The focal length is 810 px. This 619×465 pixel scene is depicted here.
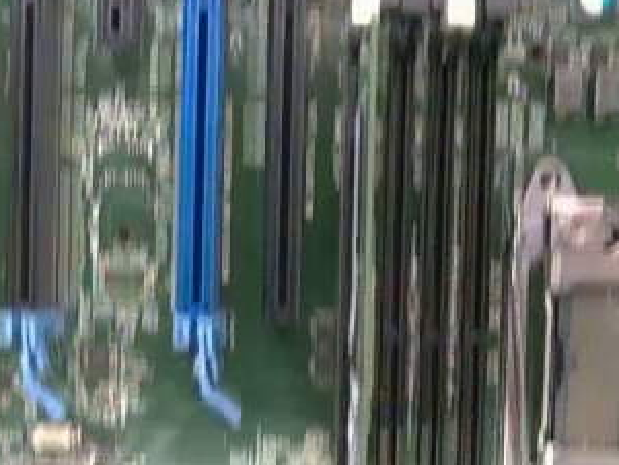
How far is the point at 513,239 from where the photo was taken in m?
0.204

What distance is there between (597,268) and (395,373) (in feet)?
0.185

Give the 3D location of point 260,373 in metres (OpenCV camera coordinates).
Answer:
(-0.012, 0.036, 0.203)

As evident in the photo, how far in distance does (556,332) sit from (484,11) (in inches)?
3.16

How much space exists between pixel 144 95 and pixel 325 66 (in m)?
0.046

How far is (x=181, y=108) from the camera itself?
0.200 meters

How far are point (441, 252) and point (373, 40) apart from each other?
5.4cm

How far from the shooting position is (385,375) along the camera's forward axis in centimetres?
20.2

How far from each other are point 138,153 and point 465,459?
113 mm

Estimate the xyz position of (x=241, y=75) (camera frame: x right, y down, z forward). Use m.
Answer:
(-0.017, -0.039, 0.205)

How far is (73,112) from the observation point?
205 mm

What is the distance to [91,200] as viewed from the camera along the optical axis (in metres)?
0.204

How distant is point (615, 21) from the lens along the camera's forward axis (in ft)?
0.677

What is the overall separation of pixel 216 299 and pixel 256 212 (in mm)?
24

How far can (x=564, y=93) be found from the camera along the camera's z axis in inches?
7.95

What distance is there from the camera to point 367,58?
0.199 meters

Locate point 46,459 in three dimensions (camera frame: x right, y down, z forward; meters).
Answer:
(-0.066, 0.057, 0.202)

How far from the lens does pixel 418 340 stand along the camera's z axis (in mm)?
202
